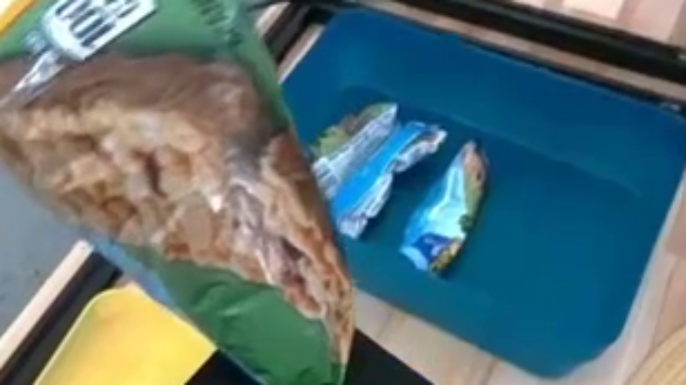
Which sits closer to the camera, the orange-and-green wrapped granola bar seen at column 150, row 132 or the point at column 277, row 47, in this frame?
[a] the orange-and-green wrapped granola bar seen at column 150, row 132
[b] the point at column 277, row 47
a
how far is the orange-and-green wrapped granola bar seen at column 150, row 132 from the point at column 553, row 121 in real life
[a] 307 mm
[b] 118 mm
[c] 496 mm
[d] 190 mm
c
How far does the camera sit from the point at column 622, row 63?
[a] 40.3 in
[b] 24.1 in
b
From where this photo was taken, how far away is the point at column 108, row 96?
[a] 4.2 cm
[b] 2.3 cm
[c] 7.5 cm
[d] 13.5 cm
c
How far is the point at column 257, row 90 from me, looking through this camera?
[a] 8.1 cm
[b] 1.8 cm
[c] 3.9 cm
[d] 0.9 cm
a
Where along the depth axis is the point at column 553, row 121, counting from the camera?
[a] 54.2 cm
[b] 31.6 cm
a
